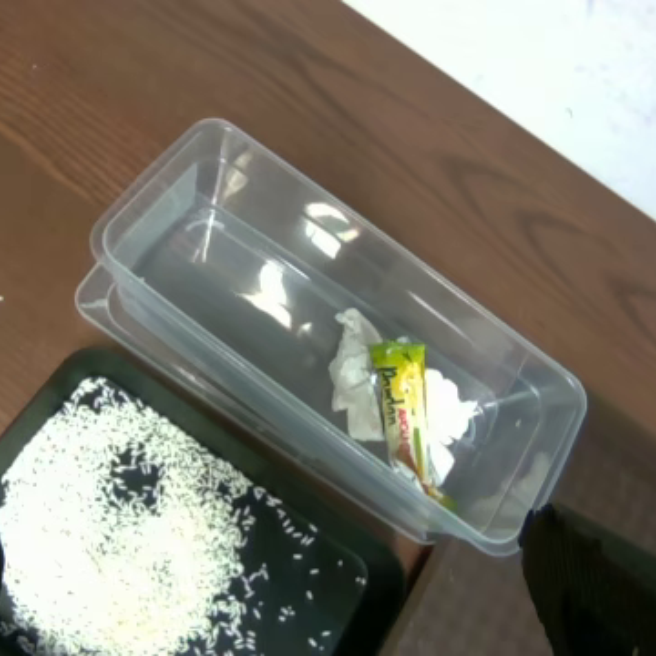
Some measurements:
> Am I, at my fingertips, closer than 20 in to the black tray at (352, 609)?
Yes
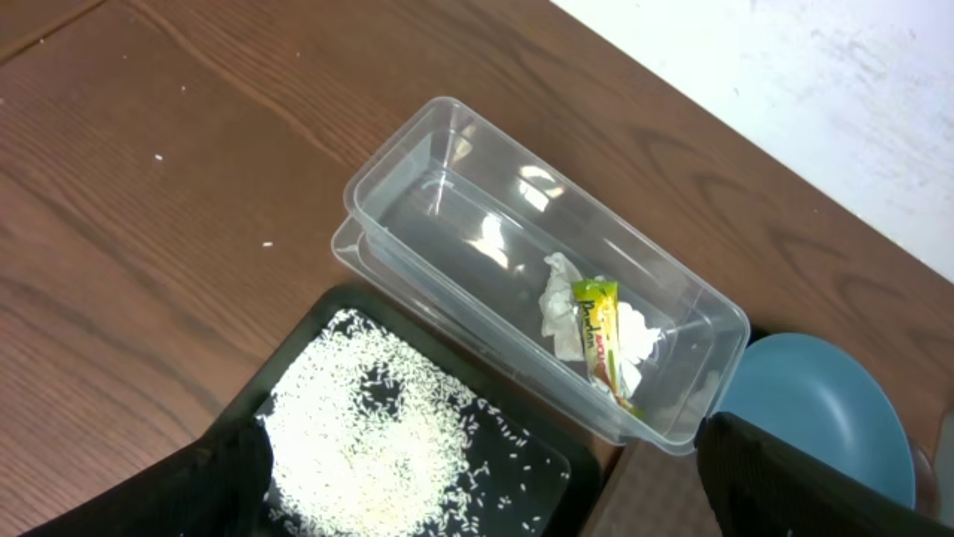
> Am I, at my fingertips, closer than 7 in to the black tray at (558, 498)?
No
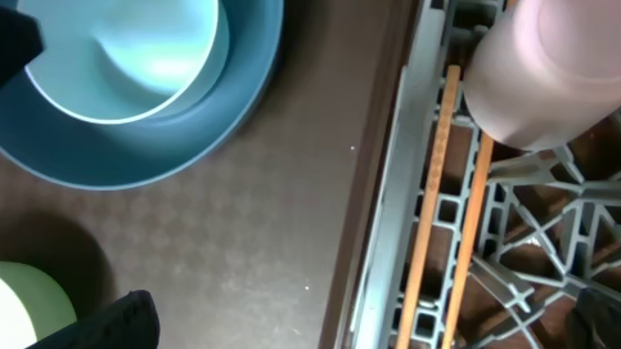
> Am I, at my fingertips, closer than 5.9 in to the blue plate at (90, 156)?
No
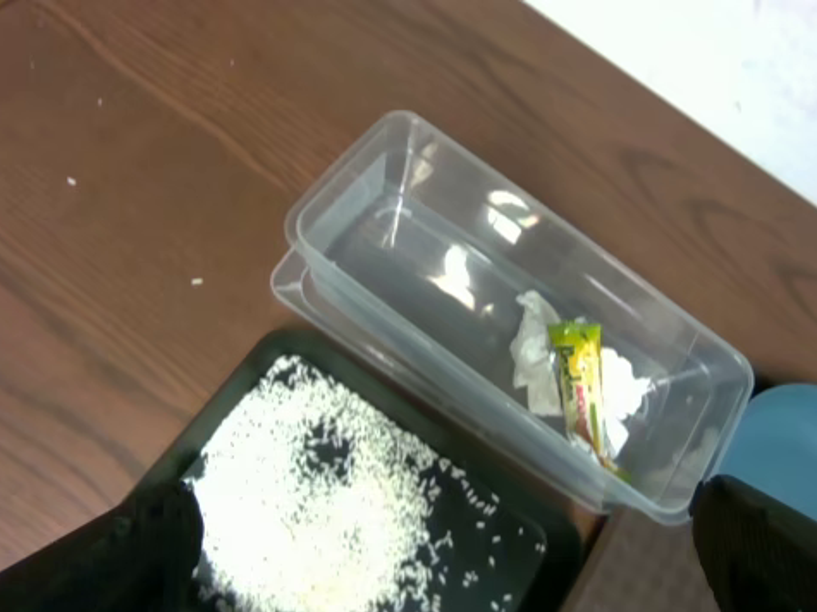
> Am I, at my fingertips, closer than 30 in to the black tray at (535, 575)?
Yes
